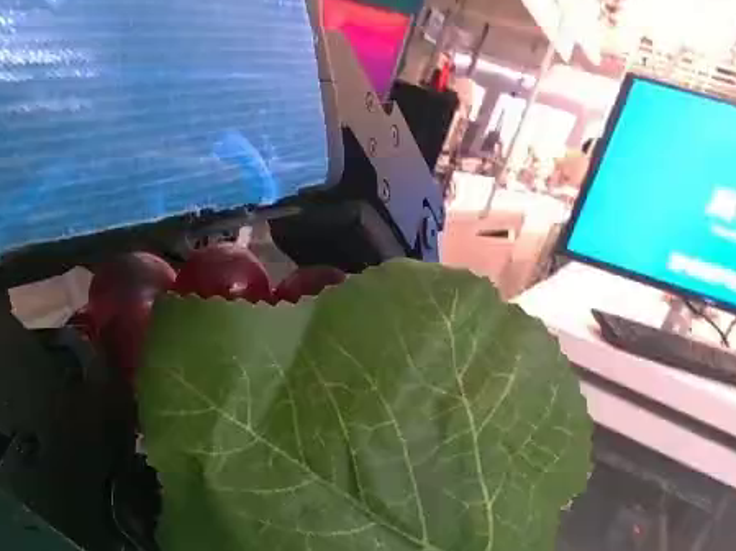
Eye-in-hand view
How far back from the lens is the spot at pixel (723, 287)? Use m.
Close to 1.299 m.
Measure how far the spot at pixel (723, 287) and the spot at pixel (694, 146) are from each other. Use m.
My estimate is 0.282 m.
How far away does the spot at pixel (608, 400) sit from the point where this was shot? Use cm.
I'd estimate 121.4 cm.
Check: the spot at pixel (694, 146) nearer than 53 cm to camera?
No
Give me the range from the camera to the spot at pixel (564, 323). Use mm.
The depth is 1263 mm.
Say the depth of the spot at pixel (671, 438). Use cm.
I'd say 118.2 cm.
